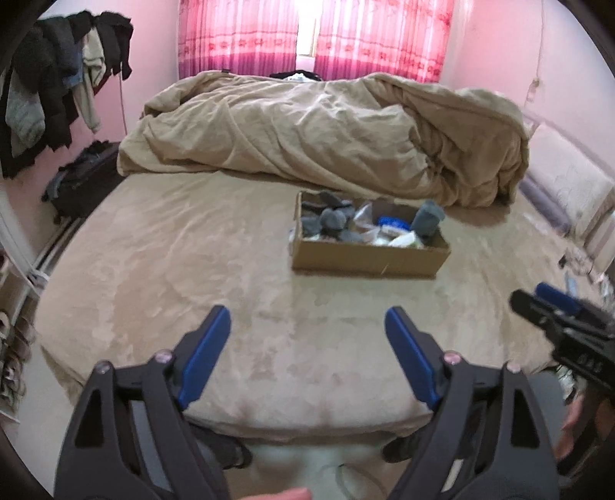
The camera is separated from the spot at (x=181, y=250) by 354 mm.
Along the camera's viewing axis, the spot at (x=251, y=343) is 270 mm out.
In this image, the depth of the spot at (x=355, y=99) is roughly 592 mm.
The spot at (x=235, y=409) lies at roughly 220 mm from the camera.
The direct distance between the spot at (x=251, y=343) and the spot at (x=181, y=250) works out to 199 mm.
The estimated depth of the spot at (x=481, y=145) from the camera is 392 mm.
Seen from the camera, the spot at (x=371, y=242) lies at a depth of 370 mm.
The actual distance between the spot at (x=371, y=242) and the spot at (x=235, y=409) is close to 311 mm.
